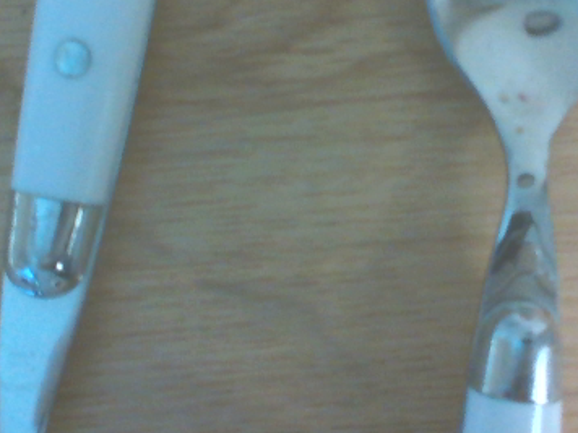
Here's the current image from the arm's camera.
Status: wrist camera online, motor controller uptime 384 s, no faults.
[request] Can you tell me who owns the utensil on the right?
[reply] No, I can't tell from the image.
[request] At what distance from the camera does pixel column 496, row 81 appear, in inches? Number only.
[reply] 5.2
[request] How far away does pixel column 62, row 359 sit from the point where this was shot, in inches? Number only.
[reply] 5.6
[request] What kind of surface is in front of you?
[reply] It is a brown surface with a wood grain.
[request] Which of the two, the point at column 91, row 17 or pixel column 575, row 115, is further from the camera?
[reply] pixel column 575, row 115
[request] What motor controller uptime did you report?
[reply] 384 s
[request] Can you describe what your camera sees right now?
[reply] I see two pieces of cutlery with pale handles and shiny metal parts, one on the left and one on the right. They lie on a brown wood-grain surface, with a bare gap between them. Both run past the edges of the view, and the image is slightly blurry.
